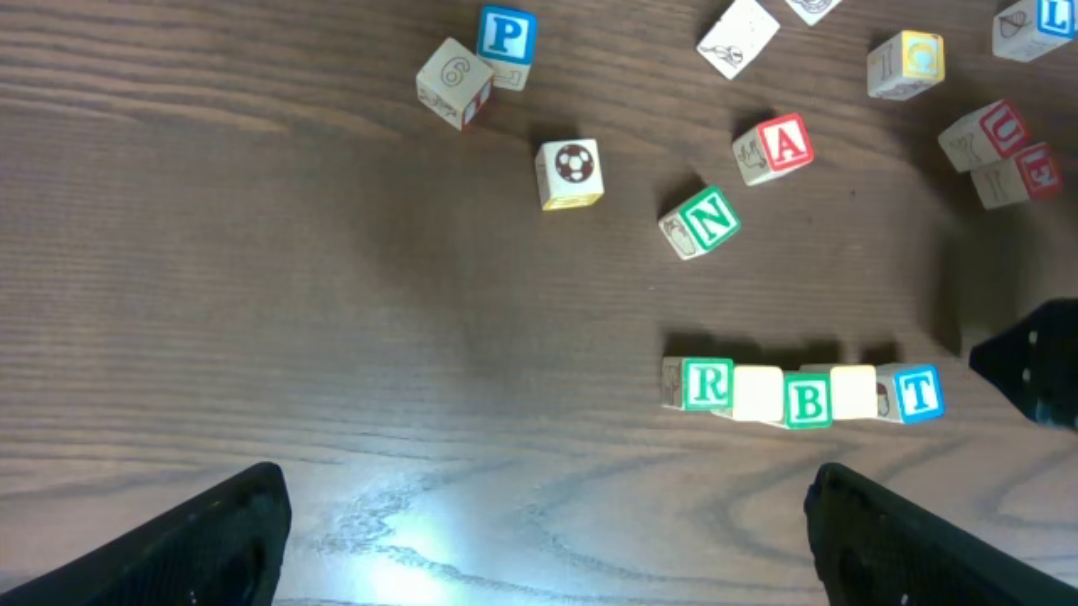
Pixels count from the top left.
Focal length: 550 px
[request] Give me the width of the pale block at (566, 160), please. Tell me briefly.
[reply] The real-world width of the pale block at (566, 160) is close to 3.4 centimeters.
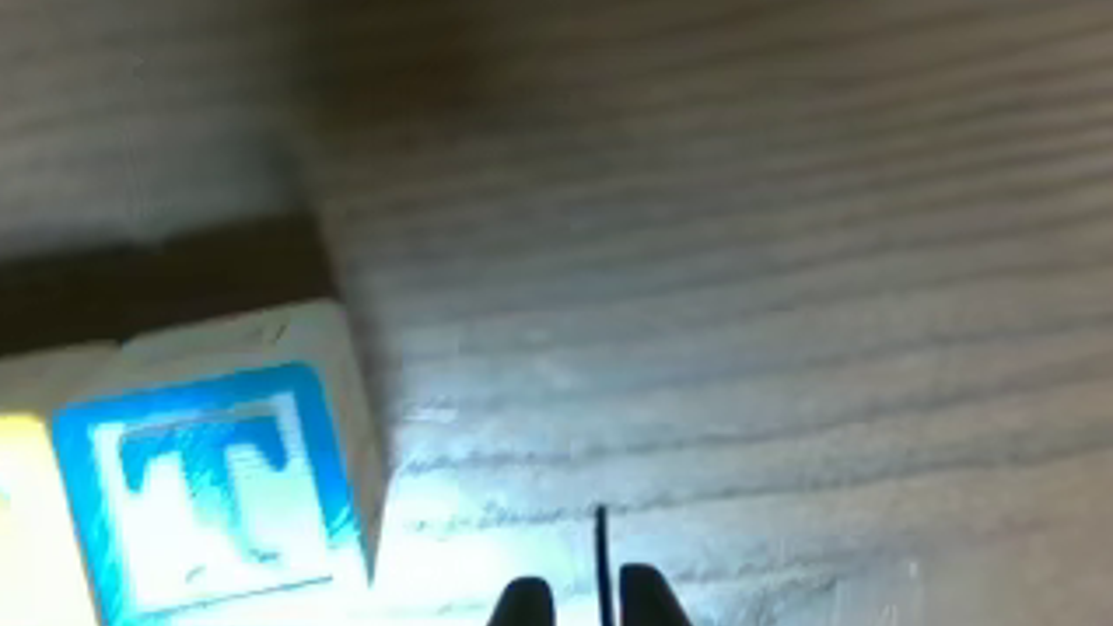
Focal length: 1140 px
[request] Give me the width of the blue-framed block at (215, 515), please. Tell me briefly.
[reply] The real-world width of the blue-framed block at (215, 515) is close to 2.9 centimeters.
